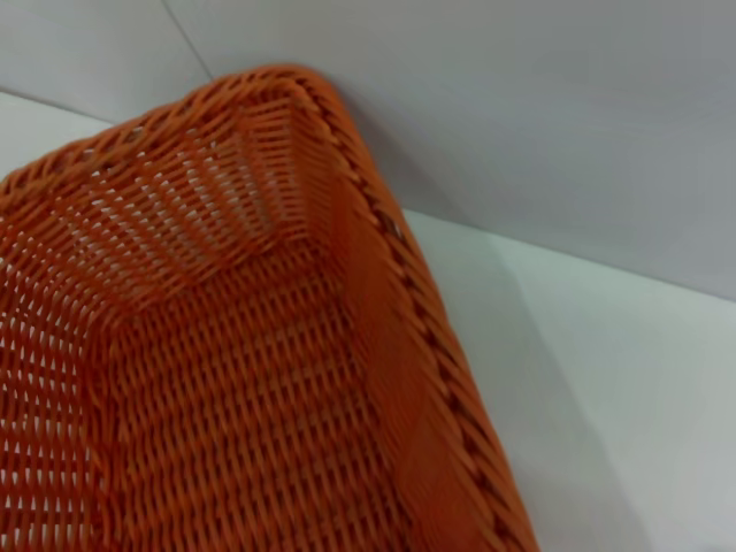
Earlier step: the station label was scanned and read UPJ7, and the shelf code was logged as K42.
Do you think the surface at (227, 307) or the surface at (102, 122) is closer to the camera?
the surface at (227, 307)

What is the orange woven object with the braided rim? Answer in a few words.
A wicker-style basket

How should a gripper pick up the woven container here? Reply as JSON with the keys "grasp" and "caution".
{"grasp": "Close the jaws over the rim, with one on each side of the wall.", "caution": "Grip firmly but gently so the weave isn't crushed, and lift slowly in case it tilts."}

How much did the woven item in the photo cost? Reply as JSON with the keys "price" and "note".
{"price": null, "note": "The price can't be told from the photo."}

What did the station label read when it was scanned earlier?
The station label read UPJ7.

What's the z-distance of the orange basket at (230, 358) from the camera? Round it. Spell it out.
thirteen inches

